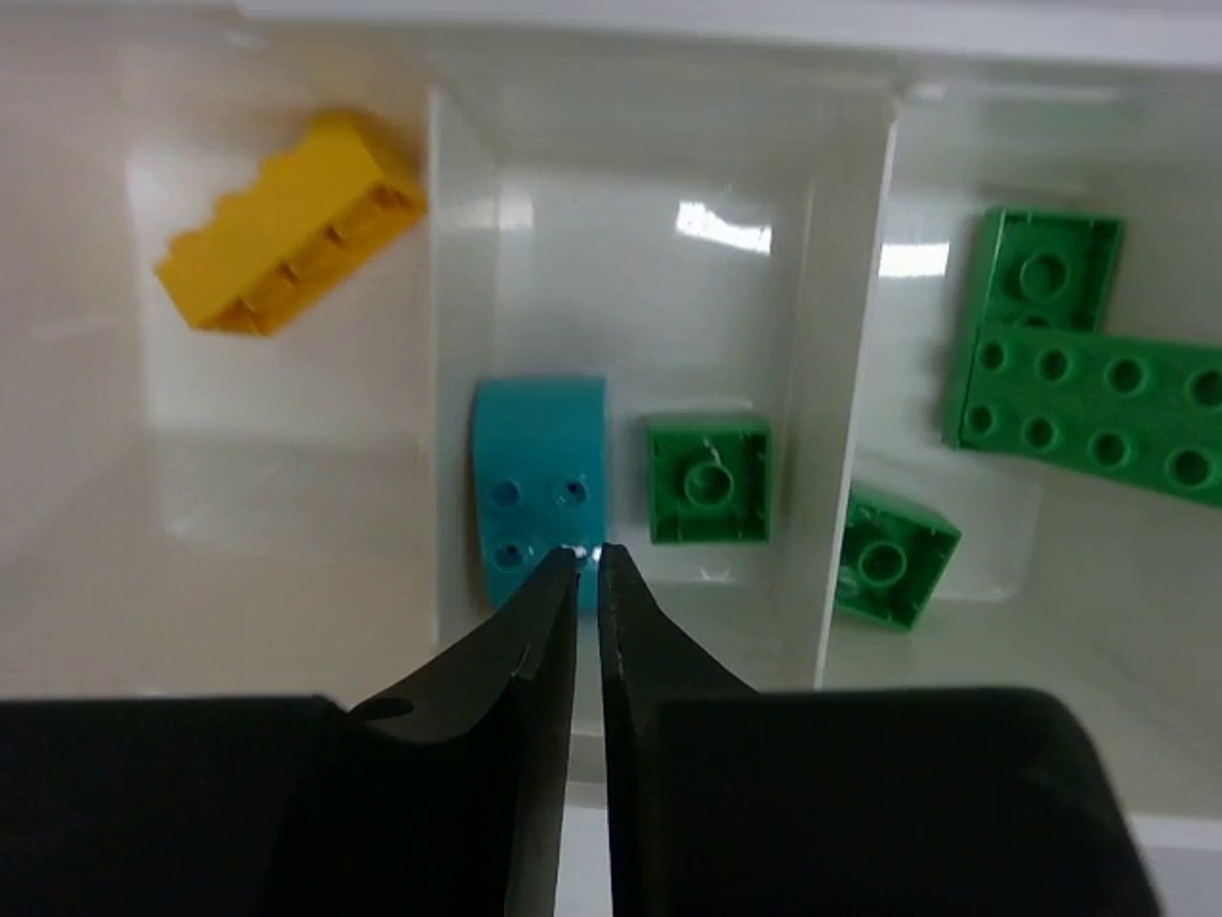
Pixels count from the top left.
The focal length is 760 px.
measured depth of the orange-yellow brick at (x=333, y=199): 17.5 centimetres
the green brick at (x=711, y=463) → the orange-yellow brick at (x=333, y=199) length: 11.2 centimetres
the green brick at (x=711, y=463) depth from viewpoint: 19.9 centimetres
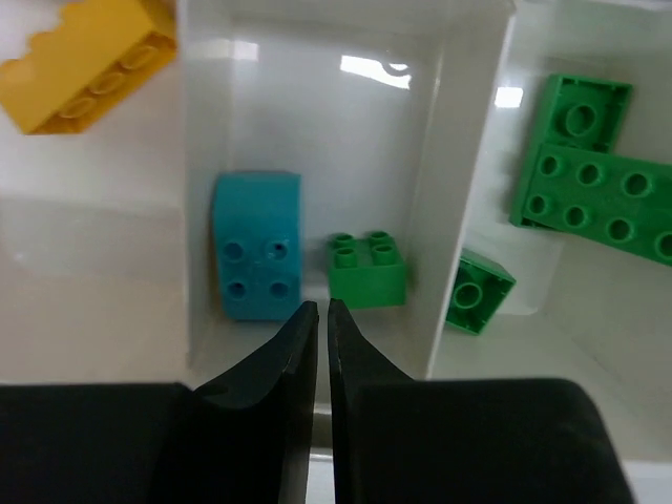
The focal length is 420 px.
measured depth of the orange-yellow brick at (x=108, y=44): 13.7 centimetres
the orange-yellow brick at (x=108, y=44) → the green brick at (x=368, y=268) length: 12.1 centimetres
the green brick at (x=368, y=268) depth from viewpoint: 17.0 centimetres
